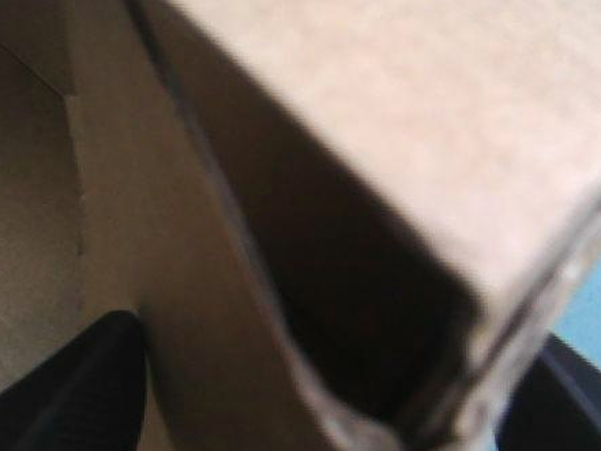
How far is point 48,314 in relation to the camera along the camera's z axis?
243 mm

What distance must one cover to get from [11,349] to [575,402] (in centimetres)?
19.9

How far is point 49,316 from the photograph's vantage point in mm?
243

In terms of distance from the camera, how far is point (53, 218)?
0.859ft

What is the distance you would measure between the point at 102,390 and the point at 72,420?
10 millimetres

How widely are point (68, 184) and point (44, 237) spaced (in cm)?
2.5

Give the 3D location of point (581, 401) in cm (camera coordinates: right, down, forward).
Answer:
(3.7, 2.3, 9.1)

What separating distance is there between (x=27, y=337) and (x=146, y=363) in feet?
0.435

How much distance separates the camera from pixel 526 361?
0.346 feet

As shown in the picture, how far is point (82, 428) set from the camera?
95 mm

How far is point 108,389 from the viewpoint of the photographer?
0.340 feet

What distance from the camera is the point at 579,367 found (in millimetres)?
100

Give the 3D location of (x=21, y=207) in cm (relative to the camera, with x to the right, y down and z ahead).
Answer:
(-10.7, -0.7, 26.2)

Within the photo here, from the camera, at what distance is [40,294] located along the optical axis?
246mm

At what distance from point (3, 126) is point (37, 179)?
0.102ft

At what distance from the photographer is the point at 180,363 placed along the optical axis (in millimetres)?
118

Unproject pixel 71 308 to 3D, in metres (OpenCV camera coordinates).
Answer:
(-0.082, 0.029, 0.246)
